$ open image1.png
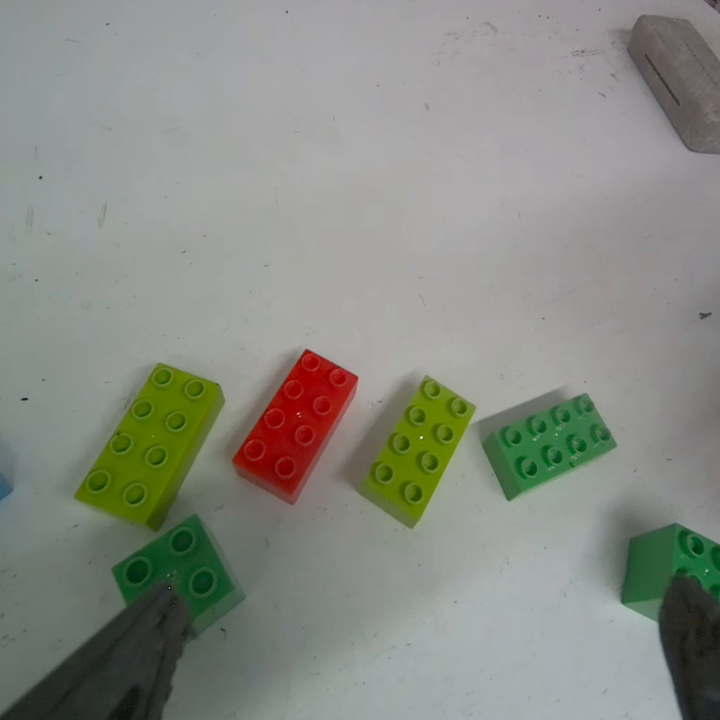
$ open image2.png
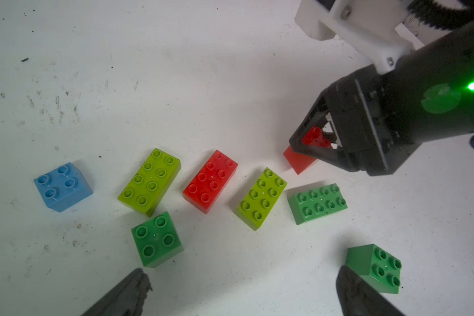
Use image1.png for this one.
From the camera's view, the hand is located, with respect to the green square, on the left.
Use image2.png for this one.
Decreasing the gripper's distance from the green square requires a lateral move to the left.
